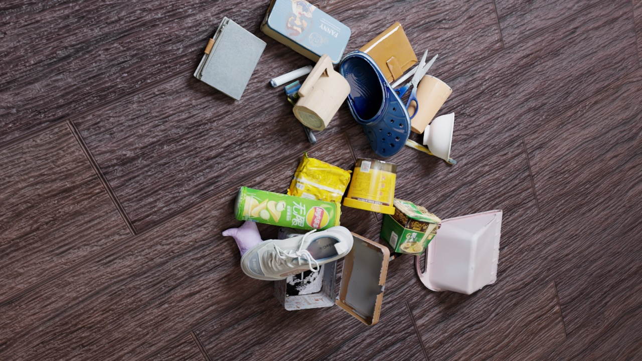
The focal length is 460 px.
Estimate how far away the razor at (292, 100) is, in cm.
99.4
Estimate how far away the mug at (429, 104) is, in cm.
108.9
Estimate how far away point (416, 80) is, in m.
1.049
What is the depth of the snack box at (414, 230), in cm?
112.0
